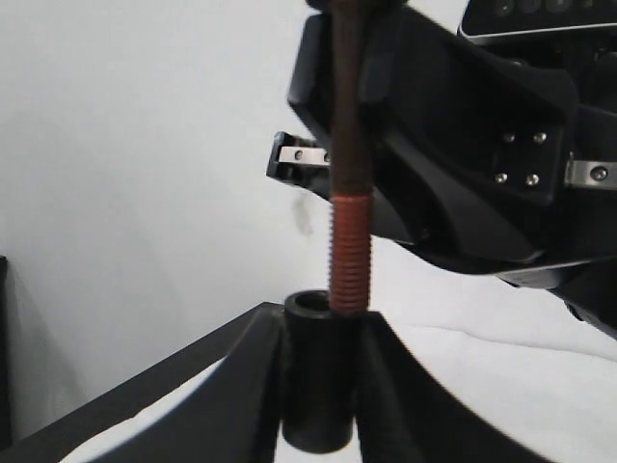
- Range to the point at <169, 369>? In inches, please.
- 24.0 inches
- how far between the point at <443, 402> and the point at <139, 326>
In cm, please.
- 99.3 centimeters
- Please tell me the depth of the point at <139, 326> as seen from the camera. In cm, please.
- 97.6 centimeters
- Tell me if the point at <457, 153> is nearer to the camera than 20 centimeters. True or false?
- true
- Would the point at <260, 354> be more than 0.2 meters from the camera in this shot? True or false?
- false
